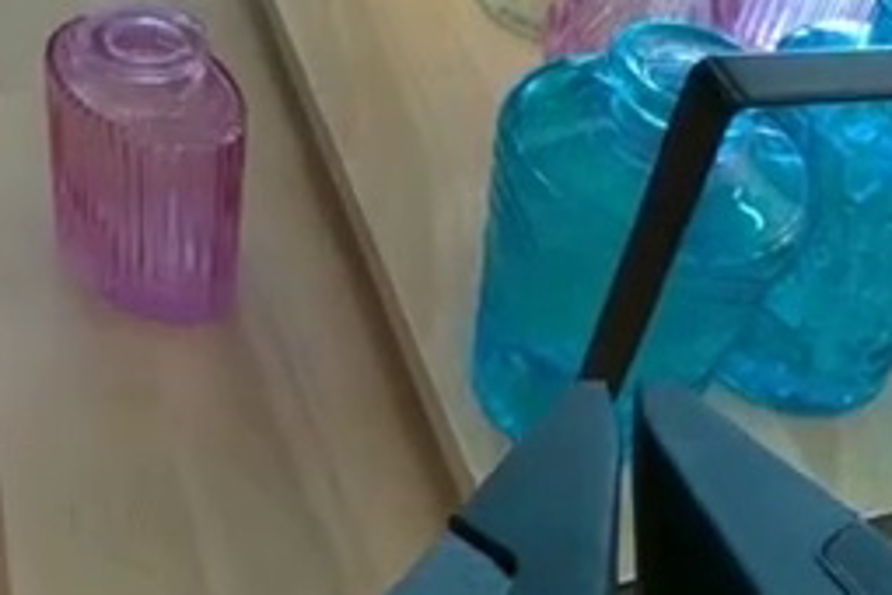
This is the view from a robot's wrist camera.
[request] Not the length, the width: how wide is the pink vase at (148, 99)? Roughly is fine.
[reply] about 2 inches
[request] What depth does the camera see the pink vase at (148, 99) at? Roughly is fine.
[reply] about 12 inches
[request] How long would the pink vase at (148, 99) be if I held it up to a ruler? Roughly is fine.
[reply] about 3 inches
